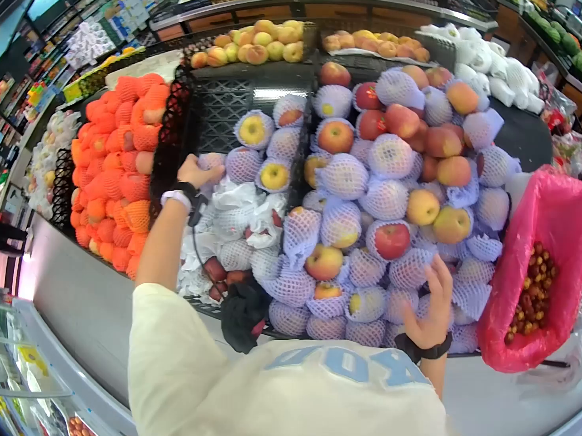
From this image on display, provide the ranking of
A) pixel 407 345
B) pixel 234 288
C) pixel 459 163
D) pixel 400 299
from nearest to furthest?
1. pixel 407 345
2. pixel 459 163
3. pixel 400 299
4. pixel 234 288

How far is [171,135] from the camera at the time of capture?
1.931ft

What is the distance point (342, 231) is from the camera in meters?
0.411

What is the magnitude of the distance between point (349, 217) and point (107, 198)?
67.0cm

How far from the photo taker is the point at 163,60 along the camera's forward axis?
2.971 ft

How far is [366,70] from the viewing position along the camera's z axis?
0.523 metres

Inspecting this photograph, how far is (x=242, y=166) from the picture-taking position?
0.515m

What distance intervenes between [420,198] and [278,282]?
301 millimetres

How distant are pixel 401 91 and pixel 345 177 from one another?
20.6 centimetres

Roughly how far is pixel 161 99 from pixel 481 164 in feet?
2.467

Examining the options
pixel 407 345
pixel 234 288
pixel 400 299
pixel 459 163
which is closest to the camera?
pixel 407 345

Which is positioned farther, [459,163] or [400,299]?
[400,299]

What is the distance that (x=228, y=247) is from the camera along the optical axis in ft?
1.819

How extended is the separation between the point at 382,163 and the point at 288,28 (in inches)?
21.45

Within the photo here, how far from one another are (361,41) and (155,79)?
27.86 inches

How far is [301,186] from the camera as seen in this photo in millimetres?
505

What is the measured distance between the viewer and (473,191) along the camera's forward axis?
0.377m

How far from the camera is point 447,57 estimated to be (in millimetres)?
484

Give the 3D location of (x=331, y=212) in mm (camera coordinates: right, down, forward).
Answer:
(72, -9, 433)

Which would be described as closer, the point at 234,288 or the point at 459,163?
the point at 459,163

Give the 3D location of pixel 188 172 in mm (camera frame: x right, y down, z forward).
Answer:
(-219, -93, 479)

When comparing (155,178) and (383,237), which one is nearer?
(383,237)

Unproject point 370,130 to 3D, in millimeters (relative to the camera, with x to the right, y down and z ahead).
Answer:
(167, -182, 465)
